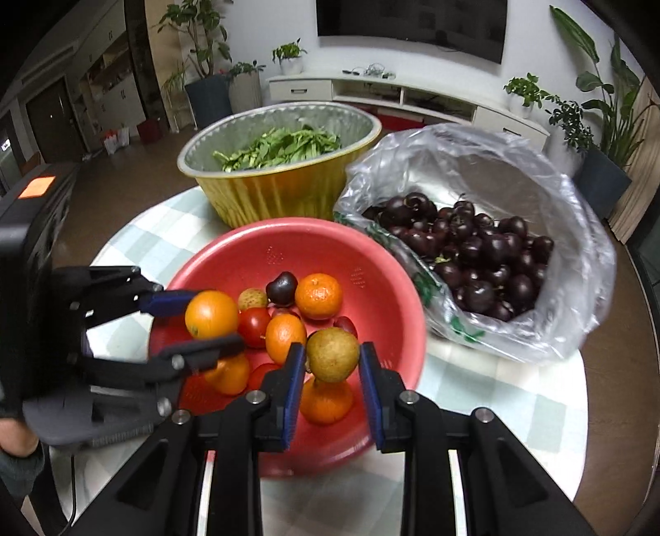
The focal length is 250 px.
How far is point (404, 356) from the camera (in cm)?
14.4
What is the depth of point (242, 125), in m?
0.322
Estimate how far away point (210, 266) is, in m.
0.199
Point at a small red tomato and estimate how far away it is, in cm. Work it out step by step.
Position in the image: (253, 320)
Edge pixels: (251, 347), (256, 307)
Size in the image = √((256 − 251)² + (347 − 307)²) = 40 px
True size ≈ 3.2 cm
Distance = focal length × true size ÷ size in the image = 250 × 3.2 ÷ 40 = 20.0 cm
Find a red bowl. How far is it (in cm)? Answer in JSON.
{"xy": [381, 302], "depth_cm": 18.6}
